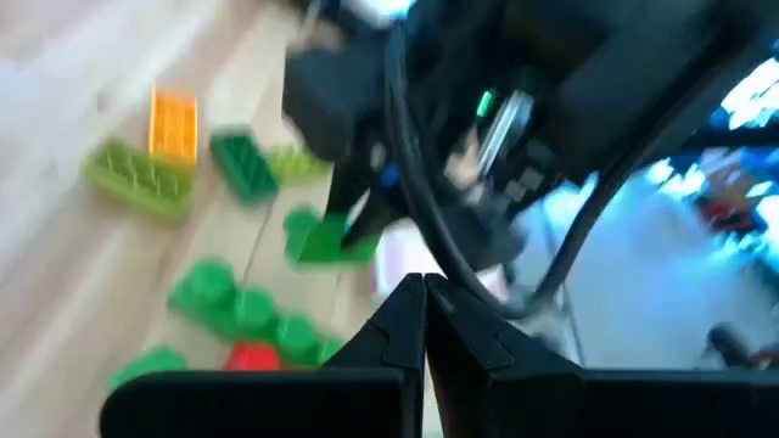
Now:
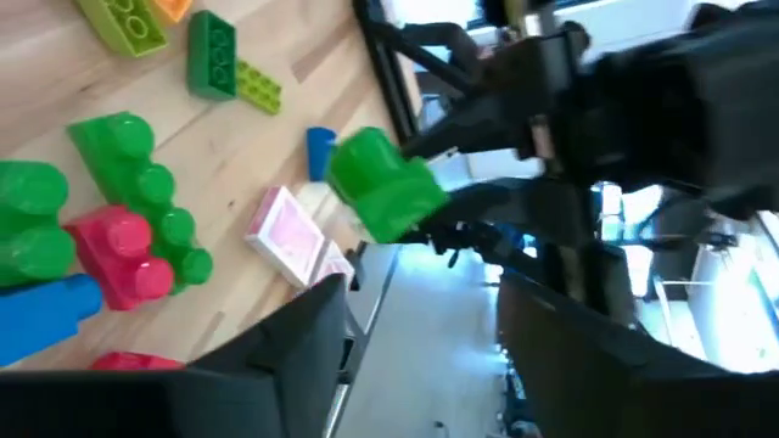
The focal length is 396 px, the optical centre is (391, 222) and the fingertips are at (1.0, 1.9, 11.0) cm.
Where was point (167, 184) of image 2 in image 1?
[265, 304]
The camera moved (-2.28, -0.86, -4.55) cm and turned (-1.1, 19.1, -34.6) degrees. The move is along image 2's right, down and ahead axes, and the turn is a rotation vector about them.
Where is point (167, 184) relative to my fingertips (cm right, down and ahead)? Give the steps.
Match in image 1: (265, 304)
Lens distortion: small
Without the rotation = (265, 304) rotated by (1.1, -19.1, 34.6) degrees = (75, 165)
Parallax in x = 75 − 167 = -92 px
Pixels from centre = 75 − 391 = -316 px
Depth = (focal length × move right − pixels from centre × move ahead) / parallax = (396 × (-2.28) − (-316) × (-4.55)) / (-92) = (-902.88 − 1437.8) / (-92) = -2340.68 / (-92) = 25.4 cm
Right of the camera ≈ -14.6 cm
Down from the camera ≈ -2.5 cm
From the fingertips = (right, down, depth) − fingertips = (-14.6, -2.5, 25.4) − (1.0, 1.9, 11.0) = (-15.6, -4.4, 14.4) cm
Between the fingers? no
